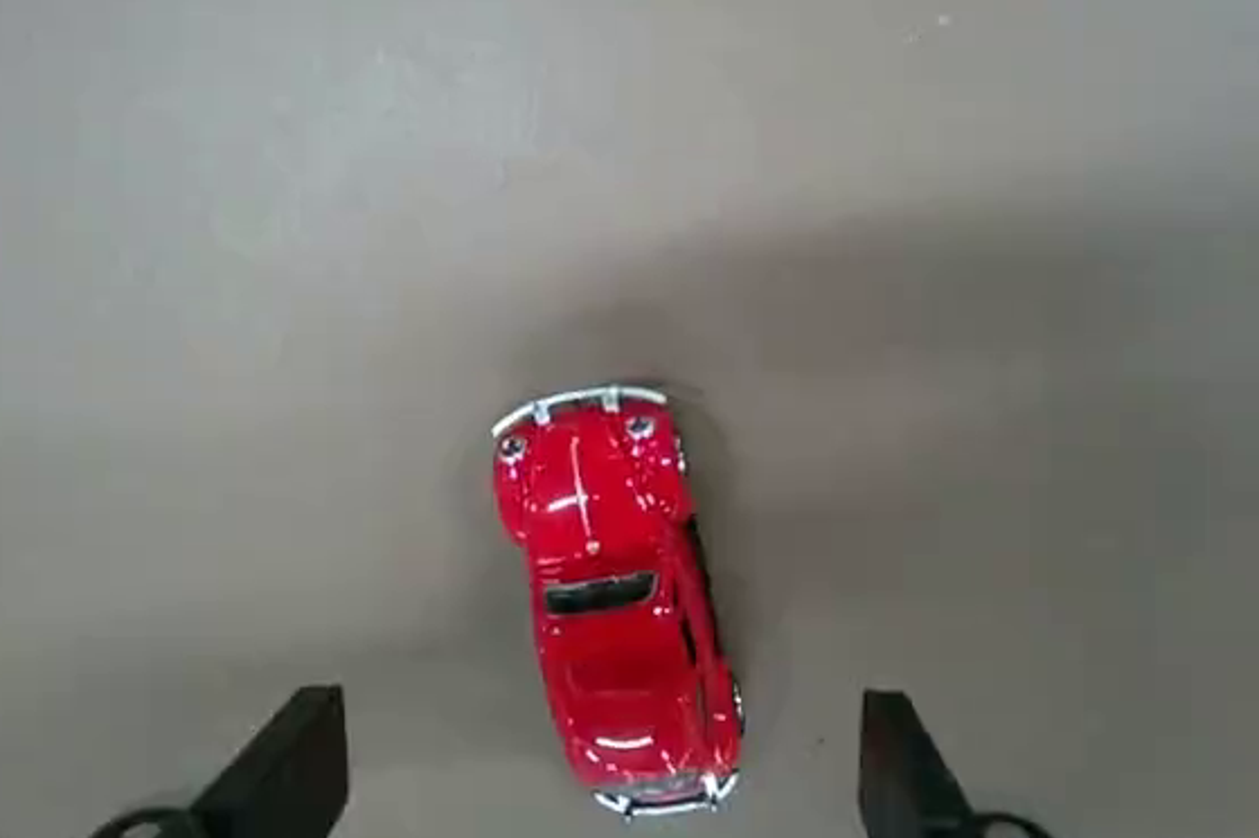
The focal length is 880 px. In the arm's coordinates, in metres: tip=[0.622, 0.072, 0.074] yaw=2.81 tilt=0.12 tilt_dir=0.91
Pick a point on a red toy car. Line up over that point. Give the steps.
Red toy car: pixel (593, 498)
Going straight down, the gripper lands at: (628, 602)
Offset right in the picture ≈ -0.007 m
Offset up in the picture ≈ 0.022 m
Picture right, in the arm's axes = (cos(yaw), sin(yaw)) = (cos(2.81), sin(2.81)) = (-0.946, 0.326)
Picture up, in the arm's axes = (-sin(yaw), cos(yaw)) = (-0.326, -0.946)
Move = offset right × picture right + offset up × picture up = -0.007 × (-0.946, 0.326) + 0.022 × (-0.326, -0.946) = (-0.001, -0.023) m
New position = tip + move = (0.622, 0.072) + (-0.001, -0.023) = (0.621, 0.049) m
Length of the move = √((-0.001)² + (-0.023)²) = 0.023 m
Lined up to begin with (within 0.02 m)? 0.023 ≥ 0.02, so no
